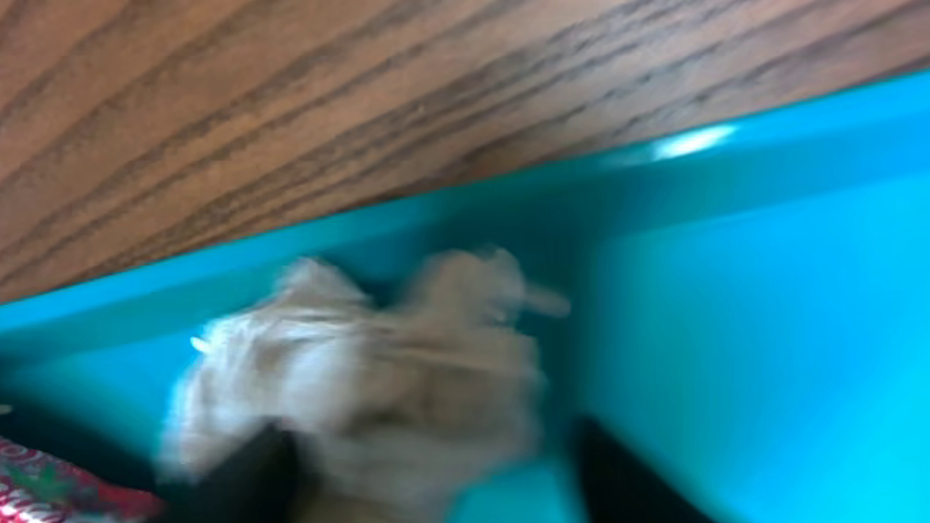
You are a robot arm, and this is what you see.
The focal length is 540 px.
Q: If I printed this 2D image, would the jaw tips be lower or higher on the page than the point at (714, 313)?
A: Lower
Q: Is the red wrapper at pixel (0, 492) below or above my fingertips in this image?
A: Below
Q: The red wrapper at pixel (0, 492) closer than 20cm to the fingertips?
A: Yes
